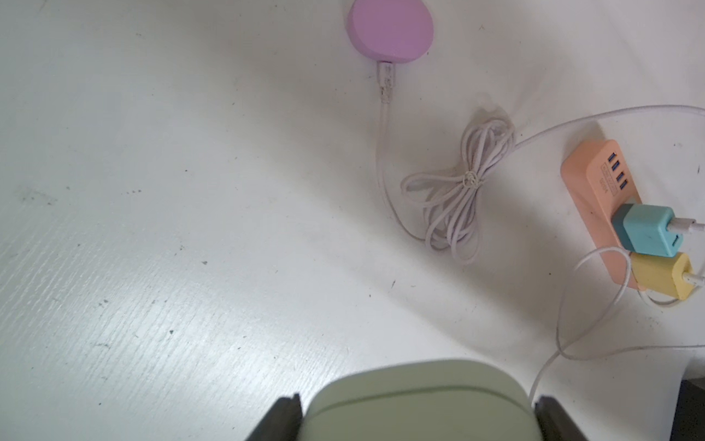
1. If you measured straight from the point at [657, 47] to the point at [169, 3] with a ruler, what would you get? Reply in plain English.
~45.6 cm
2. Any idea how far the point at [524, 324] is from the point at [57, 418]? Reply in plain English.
~34.6 cm
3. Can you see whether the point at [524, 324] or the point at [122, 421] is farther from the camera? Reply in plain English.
The point at [524, 324].
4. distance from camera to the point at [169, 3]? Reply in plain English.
Looks like 23.2 cm.
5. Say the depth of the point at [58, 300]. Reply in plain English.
23.8 cm, roughly.
